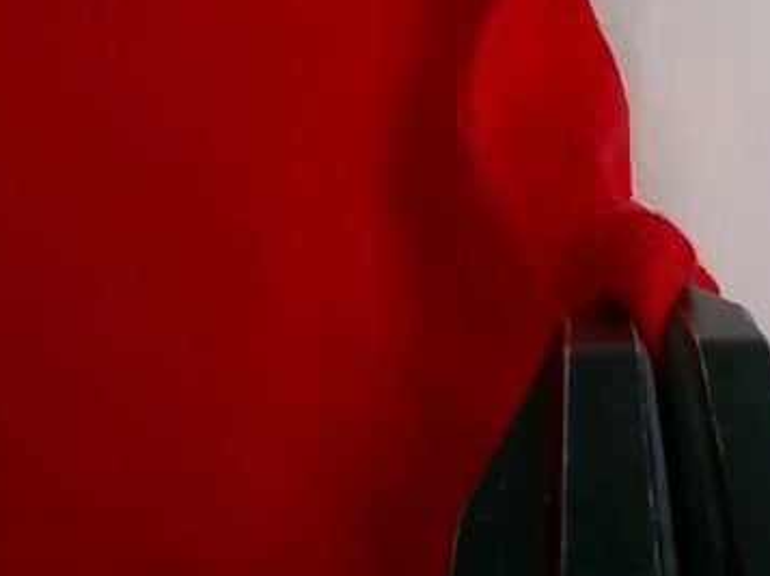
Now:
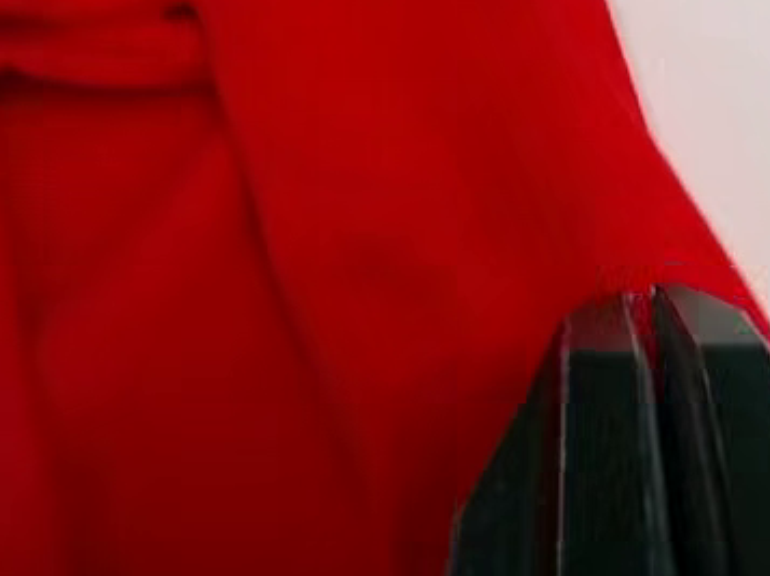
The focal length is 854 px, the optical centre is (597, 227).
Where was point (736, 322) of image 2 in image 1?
on the gripper
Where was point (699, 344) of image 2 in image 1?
on the gripper
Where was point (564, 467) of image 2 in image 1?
on the gripper
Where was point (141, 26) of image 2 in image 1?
out of view
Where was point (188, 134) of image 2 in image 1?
out of view
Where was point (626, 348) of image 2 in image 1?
on the gripper
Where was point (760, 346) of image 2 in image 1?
on the gripper
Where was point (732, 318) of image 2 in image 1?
on the gripper
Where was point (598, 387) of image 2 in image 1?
on the gripper
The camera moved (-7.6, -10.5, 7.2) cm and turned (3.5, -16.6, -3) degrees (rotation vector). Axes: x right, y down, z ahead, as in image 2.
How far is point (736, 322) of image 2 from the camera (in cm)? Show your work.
Match in image 1: it moves with the camera, so can't triangulate
Estimated depth: about 7.8 cm
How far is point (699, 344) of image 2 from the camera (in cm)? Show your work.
Match in image 1: it moves with the camera, so can't triangulate
Estimated depth: about 7.3 cm
